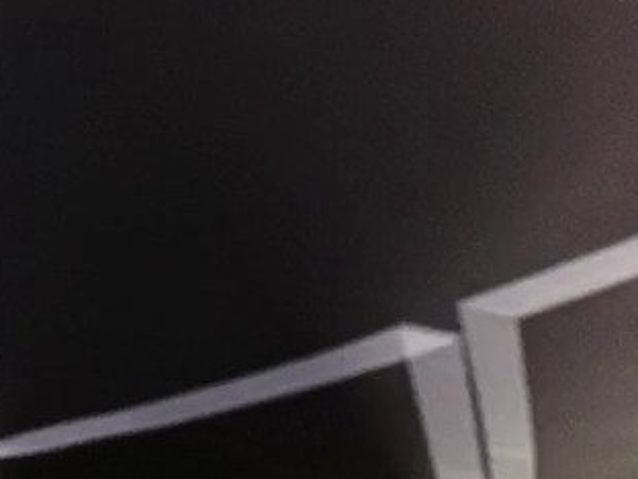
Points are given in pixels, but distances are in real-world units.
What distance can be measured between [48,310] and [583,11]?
0.240ft

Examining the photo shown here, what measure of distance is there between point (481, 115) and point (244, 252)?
0.032m

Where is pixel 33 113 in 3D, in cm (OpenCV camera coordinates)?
(-3.1, -1.4, 7.1)

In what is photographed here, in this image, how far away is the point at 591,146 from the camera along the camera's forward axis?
8.2 centimetres

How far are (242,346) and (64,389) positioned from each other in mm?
23

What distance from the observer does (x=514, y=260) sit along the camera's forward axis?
0.085 m

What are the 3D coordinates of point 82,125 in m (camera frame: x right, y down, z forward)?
(-0.026, -0.012, 0.072)

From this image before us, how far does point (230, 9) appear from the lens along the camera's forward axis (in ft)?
0.232

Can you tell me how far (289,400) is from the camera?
8.7cm

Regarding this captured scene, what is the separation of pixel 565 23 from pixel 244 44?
0.124 ft

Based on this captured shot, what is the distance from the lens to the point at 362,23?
0.073m

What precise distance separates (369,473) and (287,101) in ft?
0.167

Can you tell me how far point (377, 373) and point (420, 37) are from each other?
0.134ft

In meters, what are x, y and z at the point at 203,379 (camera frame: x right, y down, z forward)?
(-0.014, 0.017, 0.084)

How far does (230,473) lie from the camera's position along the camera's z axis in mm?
89

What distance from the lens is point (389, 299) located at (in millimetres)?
84

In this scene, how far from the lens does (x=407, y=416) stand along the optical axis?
90 millimetres

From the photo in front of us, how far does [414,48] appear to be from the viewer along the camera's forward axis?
0.246 ft
